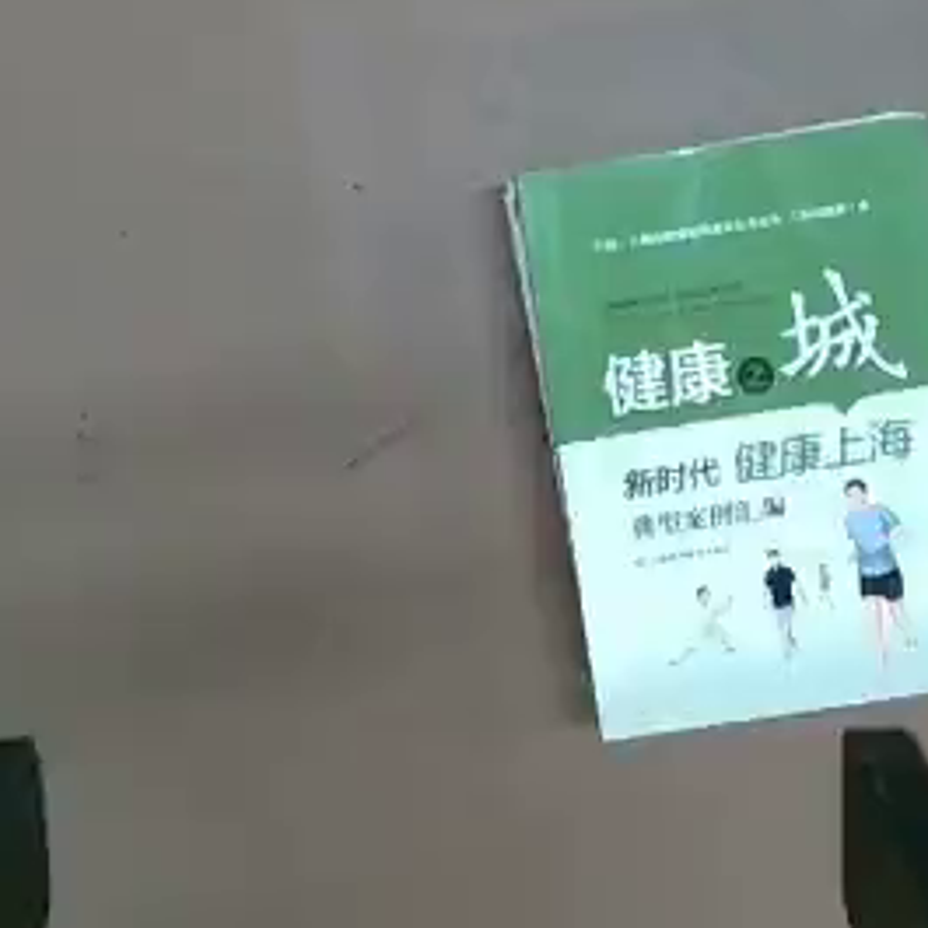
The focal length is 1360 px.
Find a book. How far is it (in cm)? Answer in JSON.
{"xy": [740, 302], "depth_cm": 56.0}
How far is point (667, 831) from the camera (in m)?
0.604
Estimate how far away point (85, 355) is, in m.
0.595
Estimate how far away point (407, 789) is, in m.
0.601
